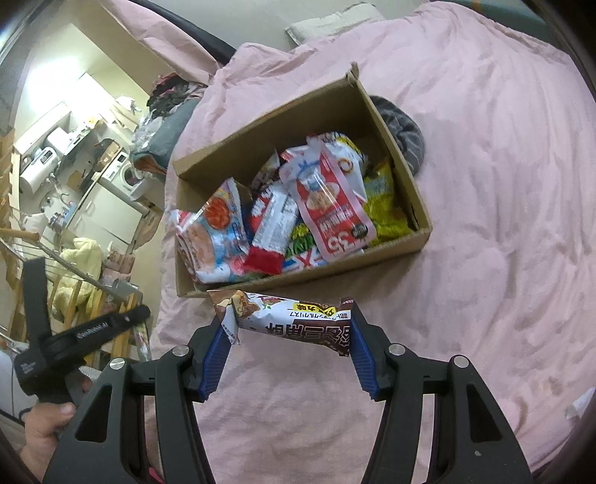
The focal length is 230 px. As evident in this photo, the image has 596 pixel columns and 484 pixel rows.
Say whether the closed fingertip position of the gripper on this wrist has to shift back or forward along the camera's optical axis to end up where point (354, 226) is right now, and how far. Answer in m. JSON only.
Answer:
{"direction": "forward", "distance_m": 0.074}

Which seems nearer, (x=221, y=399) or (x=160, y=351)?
(x=221, y=399)

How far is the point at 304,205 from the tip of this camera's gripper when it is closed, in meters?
0.127

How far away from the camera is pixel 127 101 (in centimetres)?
199.7

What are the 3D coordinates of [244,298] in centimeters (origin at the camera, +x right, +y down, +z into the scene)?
(-2.2, 2.5, 11.0)

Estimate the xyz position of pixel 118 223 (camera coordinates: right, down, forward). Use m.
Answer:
(-1.942, -0.279, 2.075)

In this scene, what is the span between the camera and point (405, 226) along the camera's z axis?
0.208m

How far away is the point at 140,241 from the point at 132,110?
5.922 ft

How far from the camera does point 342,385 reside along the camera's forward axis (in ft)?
0.626

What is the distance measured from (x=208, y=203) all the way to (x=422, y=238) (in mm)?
217

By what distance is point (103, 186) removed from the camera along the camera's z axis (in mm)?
1943

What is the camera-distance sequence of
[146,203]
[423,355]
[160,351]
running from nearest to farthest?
[423,355] < [160,351] < [146,203]

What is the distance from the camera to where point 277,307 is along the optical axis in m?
0.106

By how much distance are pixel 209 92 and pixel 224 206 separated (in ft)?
2.333

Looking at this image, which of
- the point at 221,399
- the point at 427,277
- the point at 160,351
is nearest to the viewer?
the point at 427,277

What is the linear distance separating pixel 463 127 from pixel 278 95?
619 mm

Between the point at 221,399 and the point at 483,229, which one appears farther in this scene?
the point at 221,399

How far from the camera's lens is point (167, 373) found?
62 millimetres

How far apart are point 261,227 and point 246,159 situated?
0.423ft

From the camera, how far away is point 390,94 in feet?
1.211

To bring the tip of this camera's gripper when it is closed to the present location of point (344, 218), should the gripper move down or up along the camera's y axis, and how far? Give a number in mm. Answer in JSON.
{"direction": "up", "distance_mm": 64}

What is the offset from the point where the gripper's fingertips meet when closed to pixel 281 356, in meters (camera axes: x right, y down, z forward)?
(-0.010, 0.085, 0.109)

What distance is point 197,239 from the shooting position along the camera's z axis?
0.244m

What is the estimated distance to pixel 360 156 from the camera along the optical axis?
0.212m

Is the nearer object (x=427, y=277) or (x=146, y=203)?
(x=427, y=277)

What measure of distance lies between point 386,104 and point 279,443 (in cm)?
48.9

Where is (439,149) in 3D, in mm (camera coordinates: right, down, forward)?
(215, -140, 253)
